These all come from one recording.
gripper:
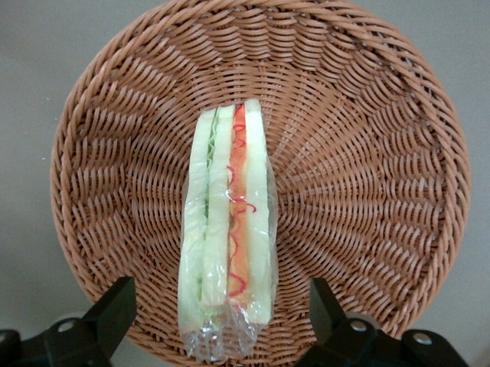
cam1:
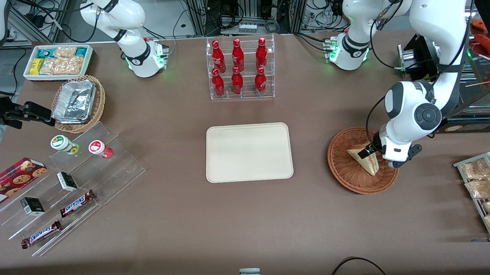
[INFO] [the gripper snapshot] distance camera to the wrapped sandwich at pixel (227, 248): 6.2 inches
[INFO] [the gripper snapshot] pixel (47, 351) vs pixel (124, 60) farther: Pixel (124, 60)
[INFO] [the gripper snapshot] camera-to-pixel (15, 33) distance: 9.5 inches
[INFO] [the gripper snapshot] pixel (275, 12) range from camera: 7.2 inches
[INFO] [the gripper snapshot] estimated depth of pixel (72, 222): 8.8 inches
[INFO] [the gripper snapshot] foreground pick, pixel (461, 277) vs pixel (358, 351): Pixel (358, 351)
